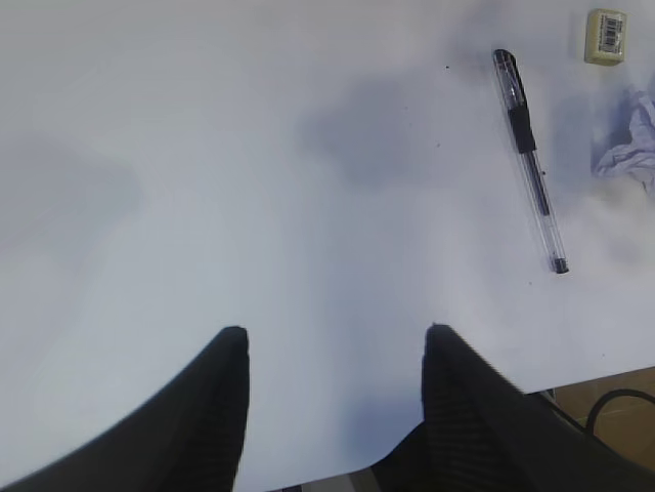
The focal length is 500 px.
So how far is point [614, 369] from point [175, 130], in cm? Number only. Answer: 32.9
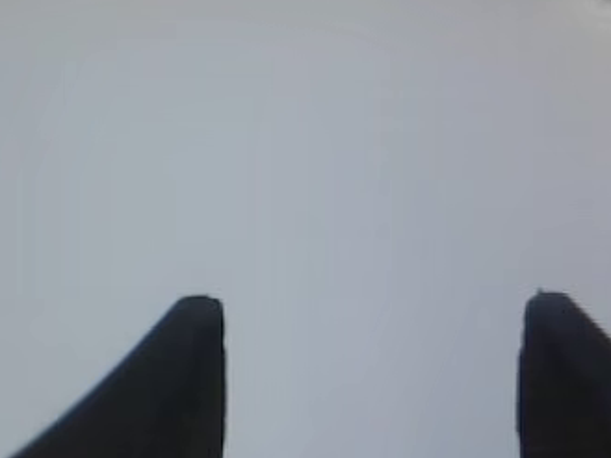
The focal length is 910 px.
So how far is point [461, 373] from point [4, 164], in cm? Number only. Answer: 21.7
